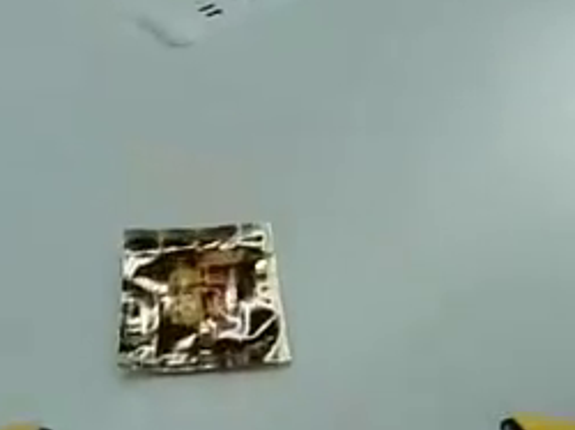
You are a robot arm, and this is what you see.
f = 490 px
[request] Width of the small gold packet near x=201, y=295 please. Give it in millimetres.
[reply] Approx. 63 millimetres.
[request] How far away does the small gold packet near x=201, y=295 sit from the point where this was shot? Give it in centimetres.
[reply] Approx. 19.2 centimetres.
